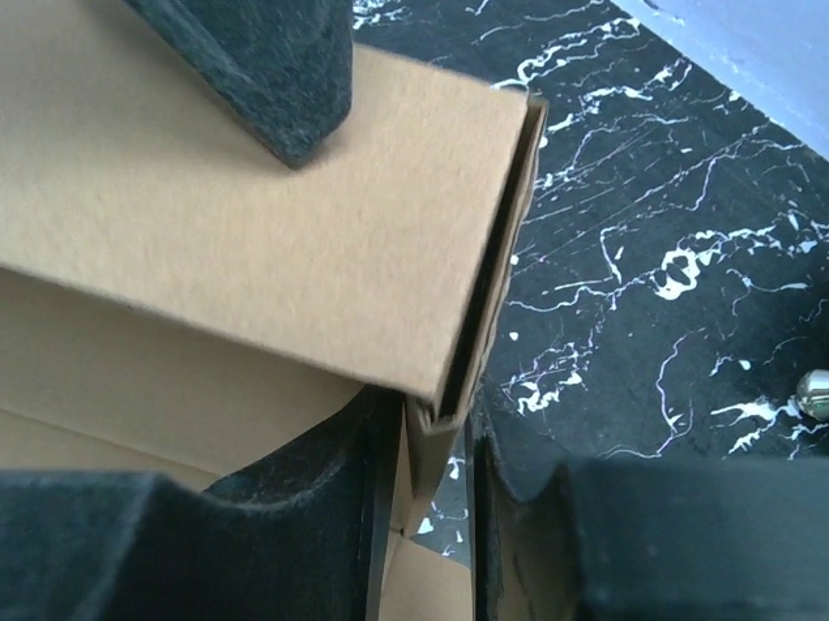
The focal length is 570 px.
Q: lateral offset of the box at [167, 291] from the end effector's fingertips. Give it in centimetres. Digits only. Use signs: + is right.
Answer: -3.5
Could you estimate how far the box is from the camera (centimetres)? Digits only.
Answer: 8.2
